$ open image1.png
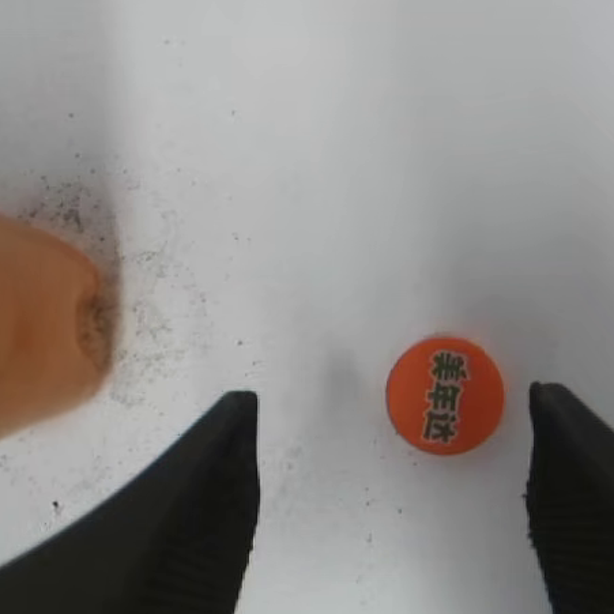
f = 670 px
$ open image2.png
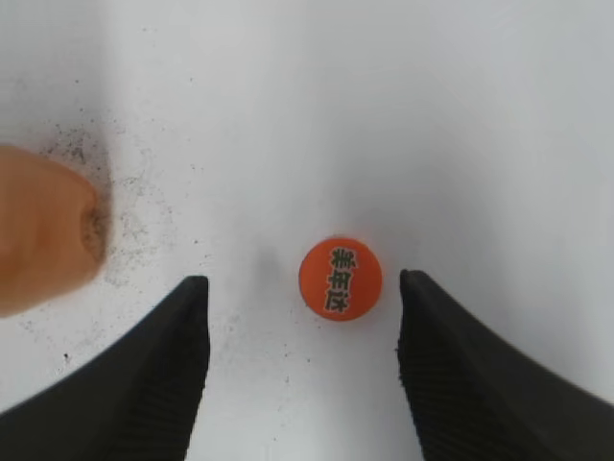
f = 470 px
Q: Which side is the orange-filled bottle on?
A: Left
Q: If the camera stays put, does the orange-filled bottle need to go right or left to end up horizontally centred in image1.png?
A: Right
